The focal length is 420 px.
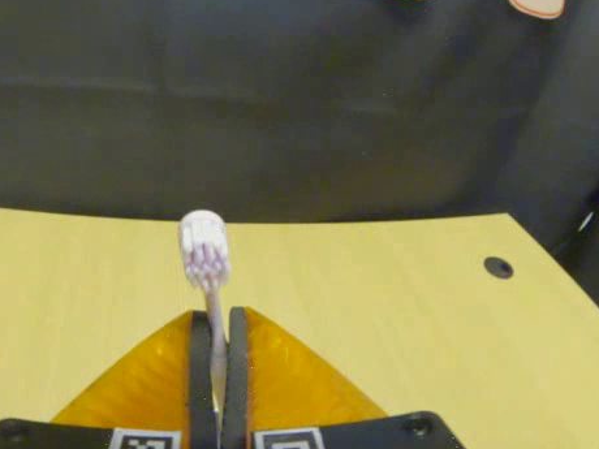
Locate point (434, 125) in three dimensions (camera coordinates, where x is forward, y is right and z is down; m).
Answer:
(0.637, 0.225, -0.169)

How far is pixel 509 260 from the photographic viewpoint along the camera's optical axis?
663mm

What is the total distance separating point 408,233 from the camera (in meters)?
0.68

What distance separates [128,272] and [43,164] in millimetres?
225

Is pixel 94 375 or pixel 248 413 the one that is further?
pixel 94 375

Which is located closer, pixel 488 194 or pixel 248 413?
pixel 248 413

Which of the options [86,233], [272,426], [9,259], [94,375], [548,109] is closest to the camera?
[272,426]

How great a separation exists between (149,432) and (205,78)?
0.50 meters

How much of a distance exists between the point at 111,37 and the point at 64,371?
446 millimetres

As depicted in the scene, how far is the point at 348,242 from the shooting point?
63.5cm

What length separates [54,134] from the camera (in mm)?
482

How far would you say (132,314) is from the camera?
0.43 m

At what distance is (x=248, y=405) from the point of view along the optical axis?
0.319ft

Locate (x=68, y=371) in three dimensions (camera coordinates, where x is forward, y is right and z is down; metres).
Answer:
(0.340, -0.208, 0.177)

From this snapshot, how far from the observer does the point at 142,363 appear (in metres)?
0.11

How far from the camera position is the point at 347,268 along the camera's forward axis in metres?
0.58

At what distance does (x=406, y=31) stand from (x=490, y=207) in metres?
0.45
